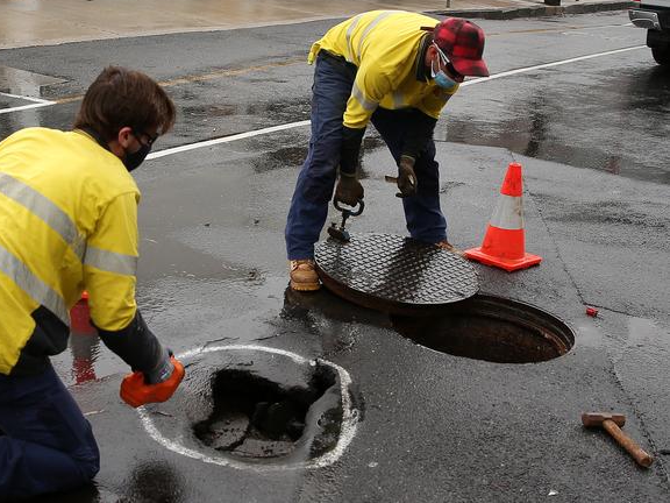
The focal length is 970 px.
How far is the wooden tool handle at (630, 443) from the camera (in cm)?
369.1
